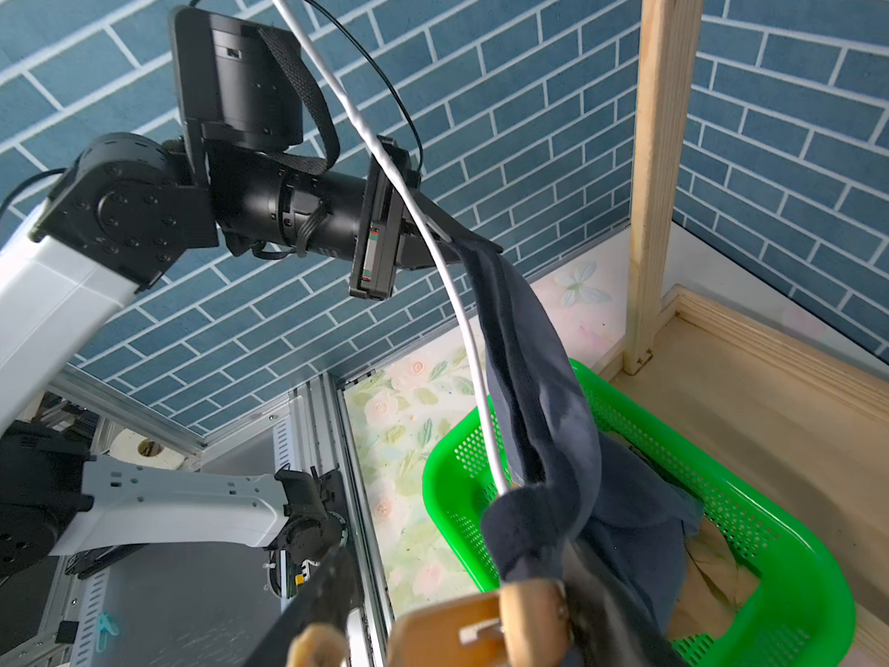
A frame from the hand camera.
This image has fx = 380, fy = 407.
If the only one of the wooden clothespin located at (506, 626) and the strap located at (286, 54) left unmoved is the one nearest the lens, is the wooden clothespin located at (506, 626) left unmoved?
yes
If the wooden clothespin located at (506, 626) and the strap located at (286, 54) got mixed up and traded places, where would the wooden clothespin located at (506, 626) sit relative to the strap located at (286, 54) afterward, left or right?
left
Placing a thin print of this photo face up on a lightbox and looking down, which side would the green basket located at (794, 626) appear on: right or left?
right
